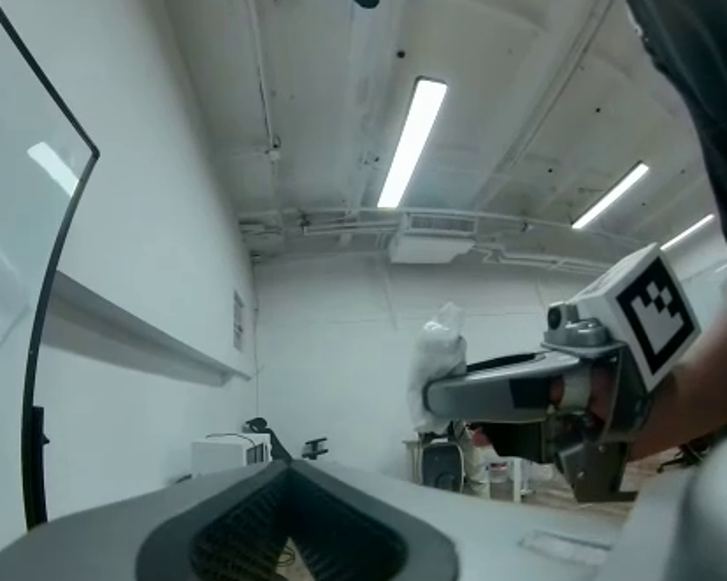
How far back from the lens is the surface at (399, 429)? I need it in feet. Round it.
10 feet.
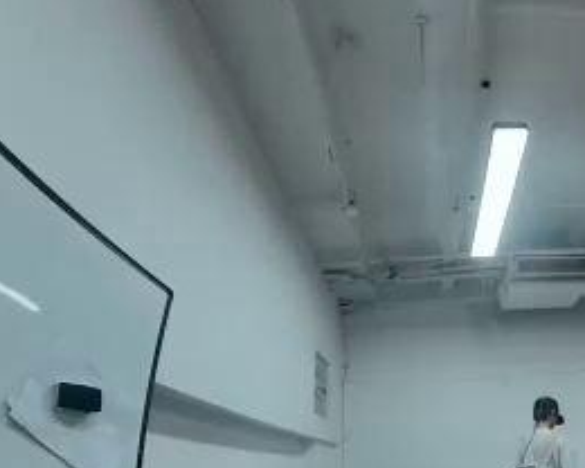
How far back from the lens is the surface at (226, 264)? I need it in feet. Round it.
6 feet.
